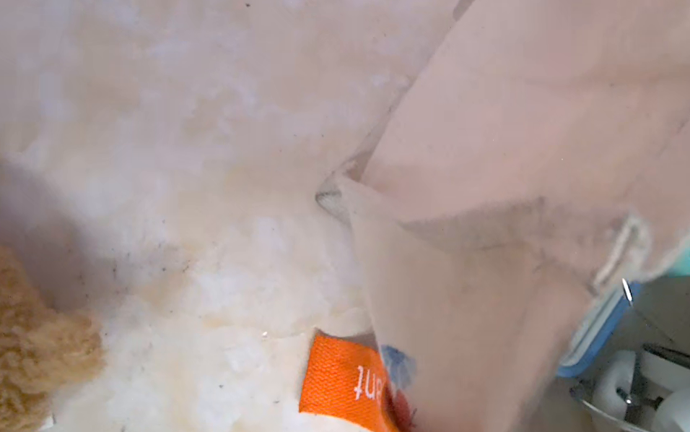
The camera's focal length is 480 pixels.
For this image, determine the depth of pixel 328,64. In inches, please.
Roughly 12.6 in.
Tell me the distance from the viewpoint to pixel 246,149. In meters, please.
Around 0.310 m.
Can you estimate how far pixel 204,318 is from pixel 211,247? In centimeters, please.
Just about 3.6 cm.
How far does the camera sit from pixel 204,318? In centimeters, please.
Maybe 29.0 cm.
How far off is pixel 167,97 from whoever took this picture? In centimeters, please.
Around 31.8 cm.
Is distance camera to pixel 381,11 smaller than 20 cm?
no
